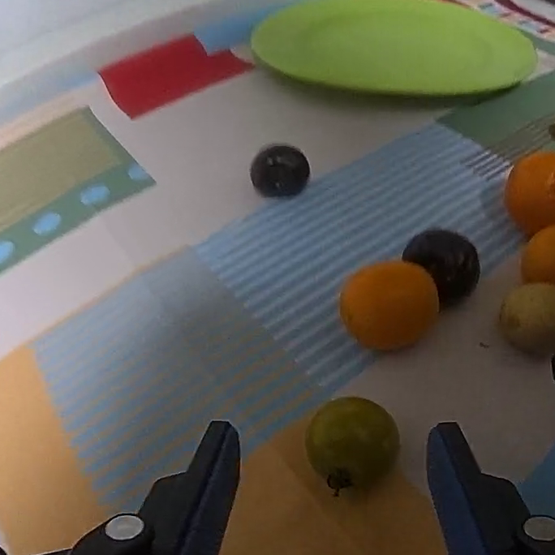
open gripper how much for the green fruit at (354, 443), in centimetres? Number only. 2.7
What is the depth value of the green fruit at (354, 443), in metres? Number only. 0.138
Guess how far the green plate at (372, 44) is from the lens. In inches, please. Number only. 14.0
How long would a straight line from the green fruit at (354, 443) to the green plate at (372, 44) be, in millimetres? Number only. 331
